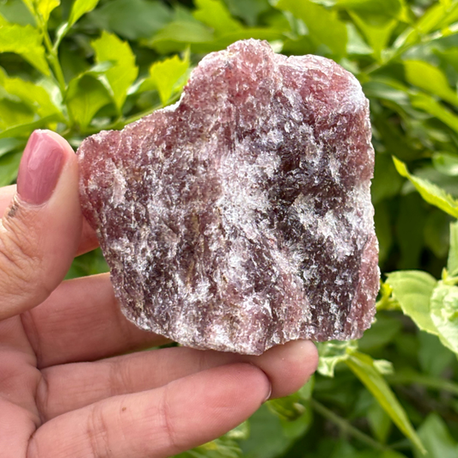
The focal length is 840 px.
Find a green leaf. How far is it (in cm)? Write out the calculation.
Position in the image: (382, 393)
Endpoints: (352, 352), (423, 450)
Span in the image = √((423 − 352)² + (450 − 352)²) = 121 px
True span ≈ 3.4 cm
Depth = focal length × true span / span in the image = 840 × 3.4 / 121 = 23.6 cm
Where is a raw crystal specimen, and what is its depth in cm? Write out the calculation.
Position in the image: (241, 204)
Endpoints: (171, 336), (320, 58)
Span in the image = √((320 − 171)² + (336 − 58)²) = 315 px
True span ≈ 8.1 cm
Depth = focal length × true span / span in the image = 840 × 8.1 / 315 = 21.6 cm
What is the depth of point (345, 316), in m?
0.223
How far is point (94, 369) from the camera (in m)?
0.247
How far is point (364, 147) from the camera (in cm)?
22.0
